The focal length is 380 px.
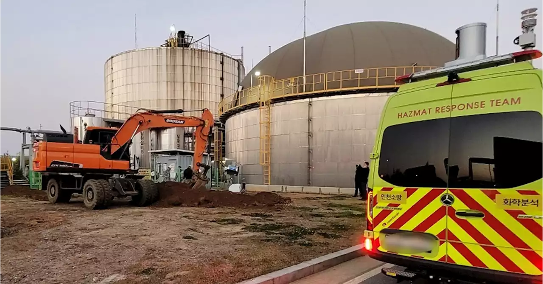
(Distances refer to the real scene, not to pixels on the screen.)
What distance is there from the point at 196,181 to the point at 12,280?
418 inches

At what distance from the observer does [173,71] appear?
37.6 metres

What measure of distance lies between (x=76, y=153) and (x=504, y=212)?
45.9 ft

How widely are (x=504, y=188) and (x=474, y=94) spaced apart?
102 centimetres

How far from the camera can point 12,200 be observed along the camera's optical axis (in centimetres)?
1769

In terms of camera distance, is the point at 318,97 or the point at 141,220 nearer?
the point at 141,220

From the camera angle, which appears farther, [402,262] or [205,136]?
[205,136]

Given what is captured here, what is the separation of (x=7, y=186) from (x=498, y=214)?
30.2 meters

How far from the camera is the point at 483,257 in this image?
3.63 metres

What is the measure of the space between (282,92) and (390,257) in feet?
64.5

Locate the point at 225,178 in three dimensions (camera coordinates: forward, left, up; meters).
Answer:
(25.97, 3.22, -2.53)

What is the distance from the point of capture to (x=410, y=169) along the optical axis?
429cm

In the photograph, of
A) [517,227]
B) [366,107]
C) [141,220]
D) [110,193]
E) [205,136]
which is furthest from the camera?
[366,107]

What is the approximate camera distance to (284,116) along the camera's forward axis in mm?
23062

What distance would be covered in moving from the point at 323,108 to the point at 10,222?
15.8 m

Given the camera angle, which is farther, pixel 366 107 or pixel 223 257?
pixel 366 107

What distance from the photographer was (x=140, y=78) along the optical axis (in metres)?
38.3

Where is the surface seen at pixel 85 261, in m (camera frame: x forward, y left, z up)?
(6.10, 3.03, -1.94)

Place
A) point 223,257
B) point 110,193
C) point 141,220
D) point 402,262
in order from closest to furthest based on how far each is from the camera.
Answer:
point 402,262 → point 223,257 → point 141,220 → point 110,193

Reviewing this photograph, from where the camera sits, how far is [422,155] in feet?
13.7

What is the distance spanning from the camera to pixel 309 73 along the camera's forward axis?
924 inches

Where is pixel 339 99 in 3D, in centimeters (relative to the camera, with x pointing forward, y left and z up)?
(2134, -385, 239)

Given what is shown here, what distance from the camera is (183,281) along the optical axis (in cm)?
505
